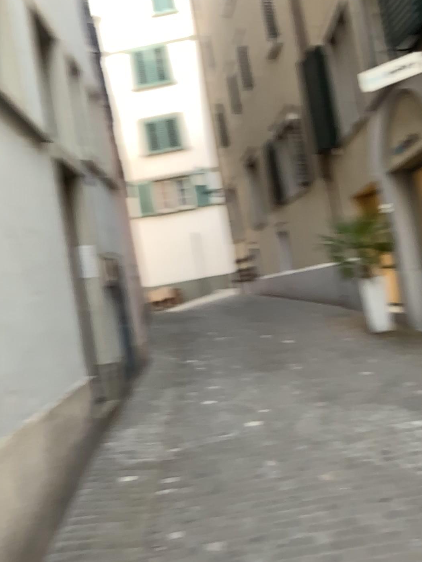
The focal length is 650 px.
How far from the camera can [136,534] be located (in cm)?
337

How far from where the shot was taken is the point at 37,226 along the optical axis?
438 cm

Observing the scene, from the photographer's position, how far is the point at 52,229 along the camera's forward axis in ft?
16.2

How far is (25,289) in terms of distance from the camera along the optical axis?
12.4ft

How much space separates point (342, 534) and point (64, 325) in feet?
8.48

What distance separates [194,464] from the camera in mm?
4278

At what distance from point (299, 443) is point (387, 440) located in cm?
57

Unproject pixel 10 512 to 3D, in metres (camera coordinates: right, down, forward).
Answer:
(-0.87, 1.01, 2.84)

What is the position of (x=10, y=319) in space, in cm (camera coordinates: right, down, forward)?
(-105, 20, 339)

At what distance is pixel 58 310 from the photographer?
464 cm

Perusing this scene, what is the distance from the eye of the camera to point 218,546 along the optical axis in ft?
10.2

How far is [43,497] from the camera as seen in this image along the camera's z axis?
3.40 m

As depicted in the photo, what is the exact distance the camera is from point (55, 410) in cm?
407

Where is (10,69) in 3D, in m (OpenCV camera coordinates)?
(-1.51, -1.59, 4.88)
